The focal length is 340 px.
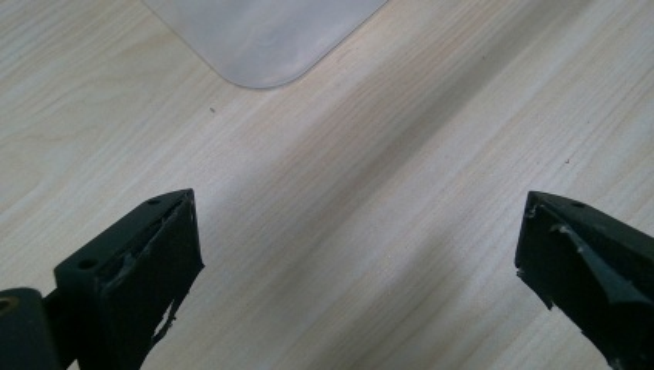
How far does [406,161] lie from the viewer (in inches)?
5.45

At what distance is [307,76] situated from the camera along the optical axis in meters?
0.152

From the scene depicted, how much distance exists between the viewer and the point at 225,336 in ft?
0.405

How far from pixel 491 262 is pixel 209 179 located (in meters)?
0.117

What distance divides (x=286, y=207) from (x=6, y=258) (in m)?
0.116

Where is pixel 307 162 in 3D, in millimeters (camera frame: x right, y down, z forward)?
(-8, -9, 140)

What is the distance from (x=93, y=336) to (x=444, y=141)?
130 millimetres

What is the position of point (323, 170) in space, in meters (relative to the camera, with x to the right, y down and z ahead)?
(-0.002, -0.006, 0.139)

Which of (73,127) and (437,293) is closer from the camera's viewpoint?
(437,293)

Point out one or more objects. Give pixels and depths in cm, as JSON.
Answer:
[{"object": "box", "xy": [262, 39], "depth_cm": 15.8}]

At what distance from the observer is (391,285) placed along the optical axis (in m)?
0.125

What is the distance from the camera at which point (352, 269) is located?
5.03 inches

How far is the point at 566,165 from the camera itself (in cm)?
13.5

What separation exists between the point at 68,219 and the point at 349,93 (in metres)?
0.131

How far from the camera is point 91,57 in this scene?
0.529 ft

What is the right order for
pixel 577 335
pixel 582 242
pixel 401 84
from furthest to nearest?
pixel 401 84, pixel 577 335, pixel 582 242

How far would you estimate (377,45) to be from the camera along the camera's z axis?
0.154 metres

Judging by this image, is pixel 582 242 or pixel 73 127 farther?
pixel 73 127
